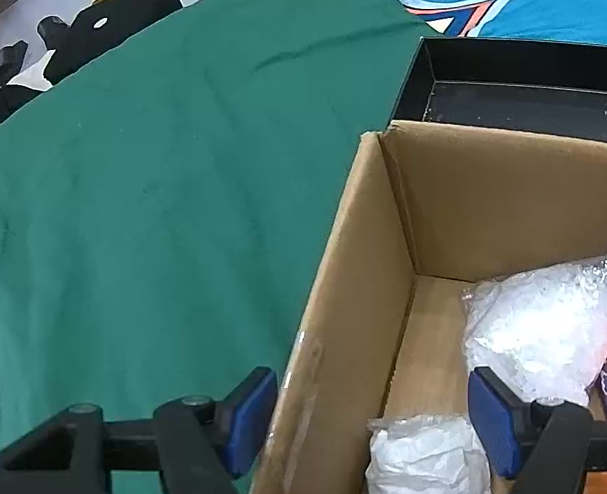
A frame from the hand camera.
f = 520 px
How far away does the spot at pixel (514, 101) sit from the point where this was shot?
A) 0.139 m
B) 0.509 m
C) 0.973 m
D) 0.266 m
D
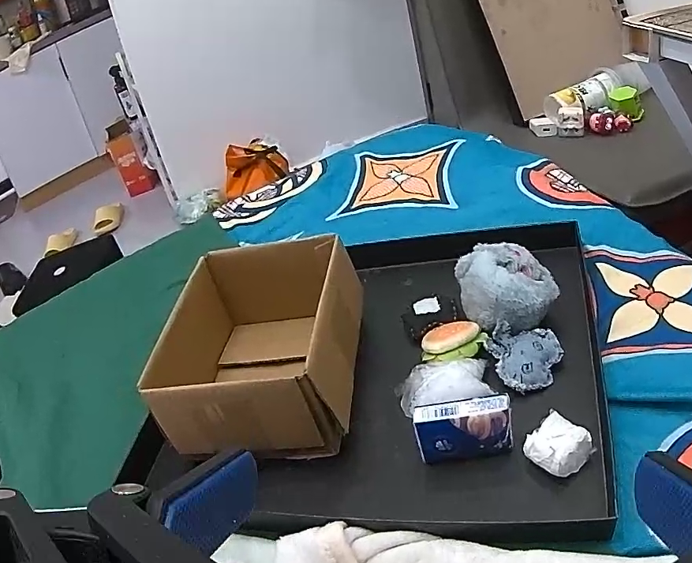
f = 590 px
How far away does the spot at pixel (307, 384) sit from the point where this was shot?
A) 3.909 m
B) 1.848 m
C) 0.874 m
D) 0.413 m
D
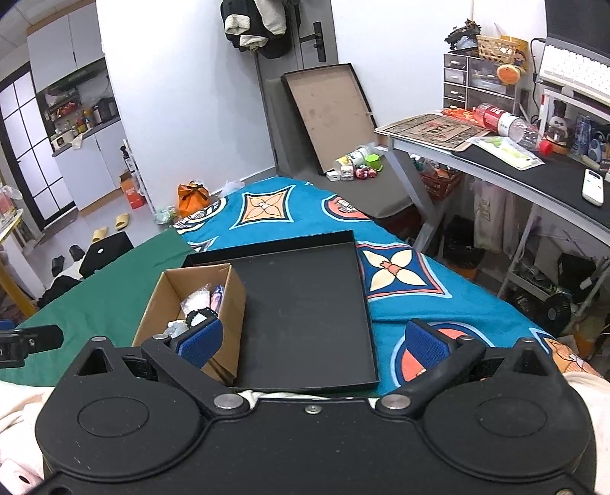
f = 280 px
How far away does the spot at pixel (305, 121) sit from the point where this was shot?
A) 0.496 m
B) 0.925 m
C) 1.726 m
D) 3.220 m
B
